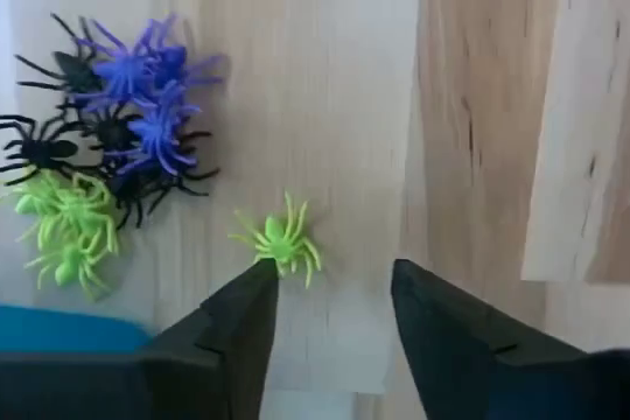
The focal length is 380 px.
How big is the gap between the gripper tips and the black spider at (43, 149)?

Roughly 10.5 cm

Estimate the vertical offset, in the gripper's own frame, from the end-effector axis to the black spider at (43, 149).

Up by 3.3 cm

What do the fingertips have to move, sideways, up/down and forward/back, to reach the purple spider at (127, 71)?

Left by 6.5 cm, up by 5.7 cm, forward by 2.8 cm

